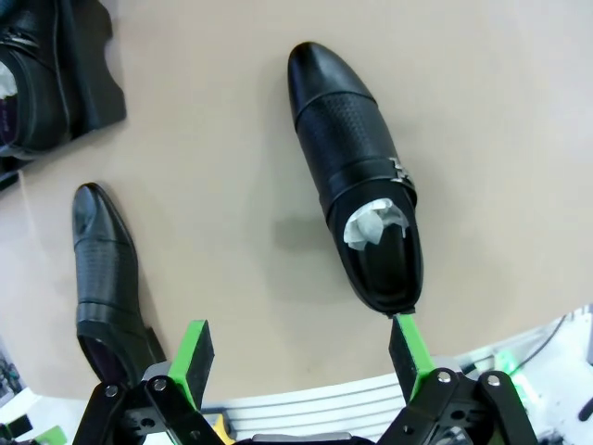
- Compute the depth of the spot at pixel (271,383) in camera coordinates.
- The camera sees the spot at pixel (271,383) at a depth of 40.3 centimeters.
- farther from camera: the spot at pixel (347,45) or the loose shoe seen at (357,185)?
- Looking at the spot at pixel (347,45) and the loose shoe seen at (357,185), the one further back is the spot at pixel (347,45).
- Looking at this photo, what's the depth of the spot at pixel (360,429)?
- The spot at pixel (360,429) lies at roughly 55.9 centimeters from the camera.
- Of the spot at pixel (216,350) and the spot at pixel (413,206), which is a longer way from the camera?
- Between the spot at pixel (216,350) and the spot at pixel (413,206), the greater distance from the camera belongs to the spot at pixel (216,350).
